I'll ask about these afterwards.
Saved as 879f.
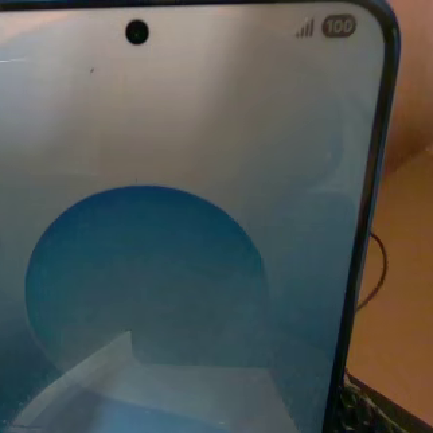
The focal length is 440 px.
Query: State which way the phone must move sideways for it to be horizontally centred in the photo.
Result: right
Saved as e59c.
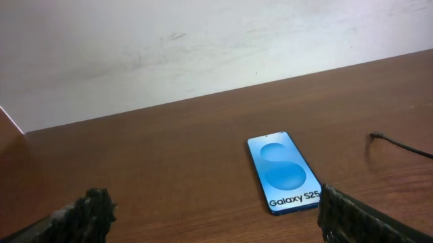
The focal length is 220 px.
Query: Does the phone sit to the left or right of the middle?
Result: right
